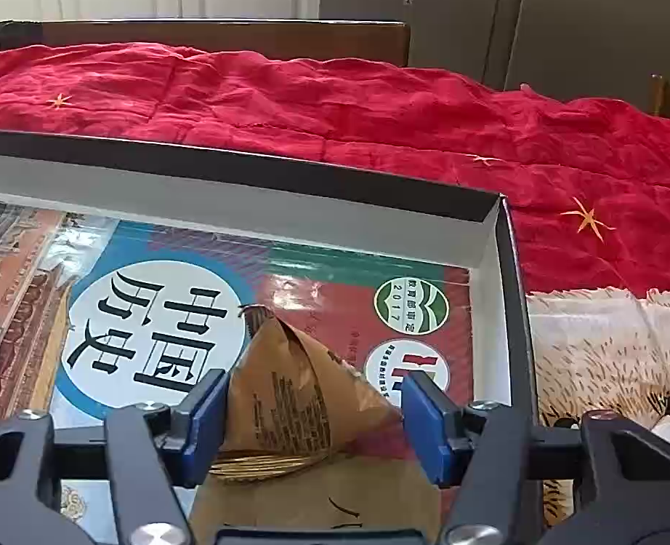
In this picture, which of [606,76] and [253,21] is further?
[606,76]

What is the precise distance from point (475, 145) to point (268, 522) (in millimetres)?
255

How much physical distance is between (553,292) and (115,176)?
20.6 centimetres

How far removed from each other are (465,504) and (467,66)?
1223 millimetres

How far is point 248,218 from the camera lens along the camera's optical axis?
0.761 feet

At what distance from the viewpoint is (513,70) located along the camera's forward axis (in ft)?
3.73

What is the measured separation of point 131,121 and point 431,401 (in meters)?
0.27

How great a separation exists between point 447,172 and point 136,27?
382 millimetres

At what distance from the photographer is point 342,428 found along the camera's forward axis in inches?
5.60

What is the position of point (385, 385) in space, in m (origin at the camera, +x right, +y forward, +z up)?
(0.017, 0.182, -0.038)

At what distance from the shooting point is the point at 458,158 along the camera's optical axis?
0.31 m

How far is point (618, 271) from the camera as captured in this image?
23.9 cm

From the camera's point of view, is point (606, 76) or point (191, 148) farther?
point (606, 76)

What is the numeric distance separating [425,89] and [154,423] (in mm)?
331

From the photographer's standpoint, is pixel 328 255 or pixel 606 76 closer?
pixel 328 255

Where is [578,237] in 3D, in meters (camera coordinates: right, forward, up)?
(0.124, 0.256, 0.017)

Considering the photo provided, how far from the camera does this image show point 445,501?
151 mm

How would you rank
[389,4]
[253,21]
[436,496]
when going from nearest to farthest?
[436,496] → [253,21] → [389,4]

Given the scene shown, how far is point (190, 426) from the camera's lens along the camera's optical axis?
9.6 cm

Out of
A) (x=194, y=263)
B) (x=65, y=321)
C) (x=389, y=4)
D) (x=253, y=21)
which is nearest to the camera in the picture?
(x=65, y=321)

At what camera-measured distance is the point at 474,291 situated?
21.5cm

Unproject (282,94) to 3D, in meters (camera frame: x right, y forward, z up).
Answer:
(-0.035, 0.348, 0.119)

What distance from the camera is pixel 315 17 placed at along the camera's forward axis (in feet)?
4.74
